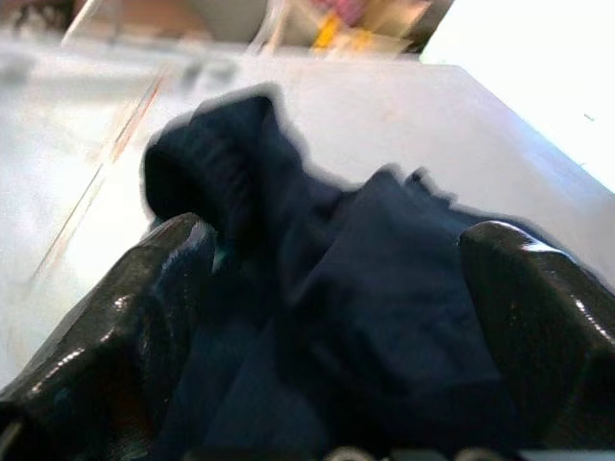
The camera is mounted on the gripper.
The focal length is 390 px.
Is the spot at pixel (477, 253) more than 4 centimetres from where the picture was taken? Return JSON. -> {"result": true}
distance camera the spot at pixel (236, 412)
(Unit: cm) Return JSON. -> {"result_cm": 14.3}
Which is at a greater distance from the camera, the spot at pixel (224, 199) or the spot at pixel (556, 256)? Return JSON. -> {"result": "spot at pixel (224, 199)"}
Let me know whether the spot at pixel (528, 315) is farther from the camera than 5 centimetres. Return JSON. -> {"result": true}
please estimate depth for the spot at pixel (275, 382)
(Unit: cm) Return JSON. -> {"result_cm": 15.2}
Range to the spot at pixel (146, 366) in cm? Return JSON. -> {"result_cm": 6.4}
